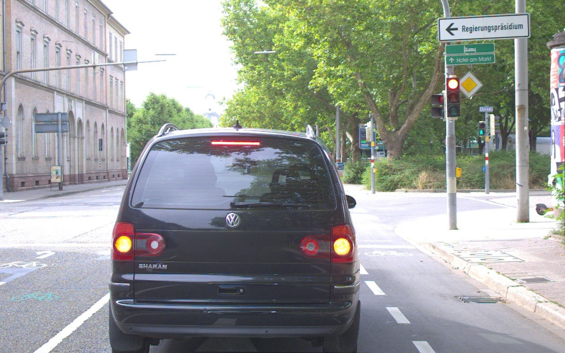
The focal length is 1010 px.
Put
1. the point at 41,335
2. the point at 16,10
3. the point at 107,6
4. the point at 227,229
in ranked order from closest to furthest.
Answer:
the point at 227,229 → the point at 41,335 → the point at 16,10 → the point at 107,6

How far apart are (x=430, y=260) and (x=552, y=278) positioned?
11.1 ft

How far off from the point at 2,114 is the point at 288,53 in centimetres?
2655

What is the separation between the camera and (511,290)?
11.7m

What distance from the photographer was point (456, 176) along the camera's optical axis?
43322mm

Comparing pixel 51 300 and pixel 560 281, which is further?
pixel 560 281

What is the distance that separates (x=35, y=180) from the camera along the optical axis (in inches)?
2105

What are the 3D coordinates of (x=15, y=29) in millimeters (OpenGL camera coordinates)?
(-13337, 7157, -50704)

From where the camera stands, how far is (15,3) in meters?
50.7

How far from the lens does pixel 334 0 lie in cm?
4101

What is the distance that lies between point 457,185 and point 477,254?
91.4 ft

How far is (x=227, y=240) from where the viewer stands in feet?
21.2

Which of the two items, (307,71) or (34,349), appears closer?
(34,349)

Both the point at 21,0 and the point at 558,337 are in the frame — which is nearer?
the point at 558,337

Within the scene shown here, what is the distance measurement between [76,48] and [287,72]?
13864mm

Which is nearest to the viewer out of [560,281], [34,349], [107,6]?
[34,349]

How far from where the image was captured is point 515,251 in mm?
15491

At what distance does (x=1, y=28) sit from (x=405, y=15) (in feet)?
66.8

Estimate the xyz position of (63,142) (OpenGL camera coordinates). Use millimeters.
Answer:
(-13085, 1825, -60731)

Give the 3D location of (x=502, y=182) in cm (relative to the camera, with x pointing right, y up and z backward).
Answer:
(919, -41, -4185)

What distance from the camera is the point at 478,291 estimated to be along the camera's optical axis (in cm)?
1209

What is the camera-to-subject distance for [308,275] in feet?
21.1

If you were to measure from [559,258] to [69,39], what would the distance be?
52.5m
